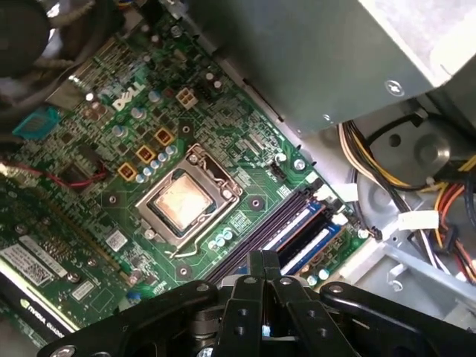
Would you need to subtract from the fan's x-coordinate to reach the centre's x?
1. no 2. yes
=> 1
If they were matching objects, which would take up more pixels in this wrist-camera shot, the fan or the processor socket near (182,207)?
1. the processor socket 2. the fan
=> 2
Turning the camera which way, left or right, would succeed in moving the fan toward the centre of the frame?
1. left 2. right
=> 1
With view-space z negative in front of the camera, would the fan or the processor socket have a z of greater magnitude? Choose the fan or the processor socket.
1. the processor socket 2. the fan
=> 1
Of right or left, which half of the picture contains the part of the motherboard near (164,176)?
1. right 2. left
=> 2
